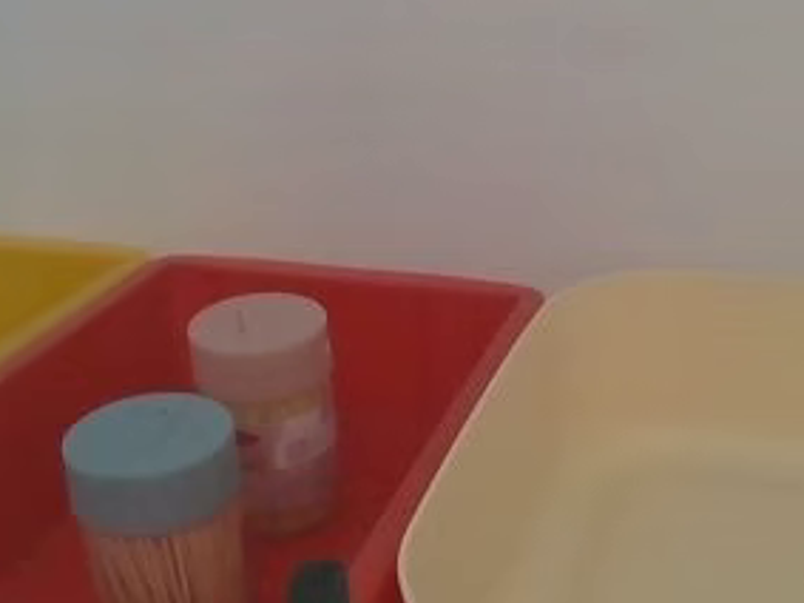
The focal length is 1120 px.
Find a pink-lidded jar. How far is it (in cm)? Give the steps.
Position in the image: (262, 359)
Endpoints: (254, 294), (281, 534)
Apparent size = √((281 − 254)² + (534 − 294)²) = 242 px
Physical size ≈ 8.9 cm
Depth = focal length × physical size ÷ apparent size = 1120 × 8.9 ÷ 242 = 41.2 cm
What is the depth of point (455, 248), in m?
0.533
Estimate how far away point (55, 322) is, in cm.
43.5
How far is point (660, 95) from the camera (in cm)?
47.3
